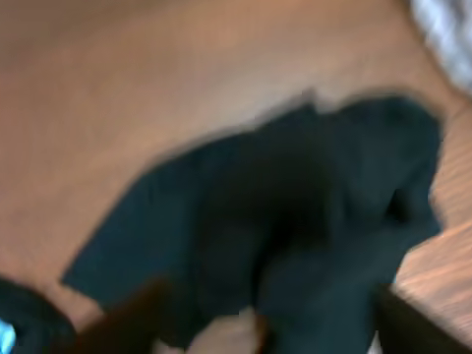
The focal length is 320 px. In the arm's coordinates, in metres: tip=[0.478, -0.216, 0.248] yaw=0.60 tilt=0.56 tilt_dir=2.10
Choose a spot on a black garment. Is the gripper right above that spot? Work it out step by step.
Black garment: at (277, 219)
Going straight down, the gripper lands at: (260, 233)
Gap right in the image ≈ 0.019 m
Gap up in the image ≈ 0.015 m
Image right, in the arm's axes = (cos(yaw), sin(yaw)) = (cos(0.60), sin(0.60)) = (0.825, 0.565)
Image up, in the arm's axes = (-sin(yaw), cos(yaw)) = (-0.565, 0.825)
Move = gap right × image right + gap up × image up = 0.019 × (0.825, 0.565) + 0.015 × (-0.565, 0.825) = (0.007, 0.023) m
Goal = tip + move = (0.478, -0.216) + (0.007, 0.023) = (0.485, -0.193) m
Distance to move = √(0.007² + 0.023²) = 0.024 m
Lined up (within 0.02 m)? 0.024 ≥ 0.02, so no
